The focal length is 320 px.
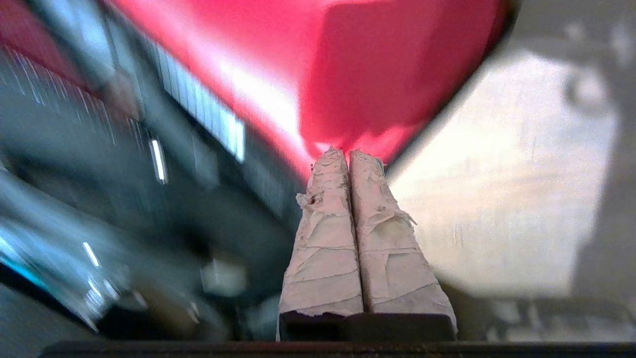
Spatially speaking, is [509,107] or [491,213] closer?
[509,107]

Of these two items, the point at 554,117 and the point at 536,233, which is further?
the point at 536,233

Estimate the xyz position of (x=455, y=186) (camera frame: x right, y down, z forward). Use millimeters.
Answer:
(150, 5, 351)

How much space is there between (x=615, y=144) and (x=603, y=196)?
0.073 metres

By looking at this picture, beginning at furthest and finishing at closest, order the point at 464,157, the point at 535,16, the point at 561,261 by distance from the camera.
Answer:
the point at 561,261 > the point at 464,157 > the point at 535,16

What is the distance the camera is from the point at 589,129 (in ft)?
0.924

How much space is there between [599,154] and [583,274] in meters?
0.231

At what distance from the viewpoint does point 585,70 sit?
0.812 feet

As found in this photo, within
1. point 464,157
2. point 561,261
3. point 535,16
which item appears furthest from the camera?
point 561,261

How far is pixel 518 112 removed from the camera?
279 mm

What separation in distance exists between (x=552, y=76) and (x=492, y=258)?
27.2cm

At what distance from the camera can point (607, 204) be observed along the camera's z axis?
342 mm

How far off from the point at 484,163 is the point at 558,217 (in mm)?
132

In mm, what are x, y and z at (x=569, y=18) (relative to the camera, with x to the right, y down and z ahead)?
(178, -116, 225)

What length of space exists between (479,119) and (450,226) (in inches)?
6.40

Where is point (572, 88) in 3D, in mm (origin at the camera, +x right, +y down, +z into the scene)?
(207, -76, 258)

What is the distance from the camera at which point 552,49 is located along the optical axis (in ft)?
0.787

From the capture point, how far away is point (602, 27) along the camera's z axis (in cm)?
22.6

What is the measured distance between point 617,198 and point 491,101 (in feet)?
0.645

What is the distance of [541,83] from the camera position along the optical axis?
25.8 cm

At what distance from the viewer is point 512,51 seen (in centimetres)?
24.3

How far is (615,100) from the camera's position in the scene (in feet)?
0.855

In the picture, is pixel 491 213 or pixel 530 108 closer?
pixel 530 108
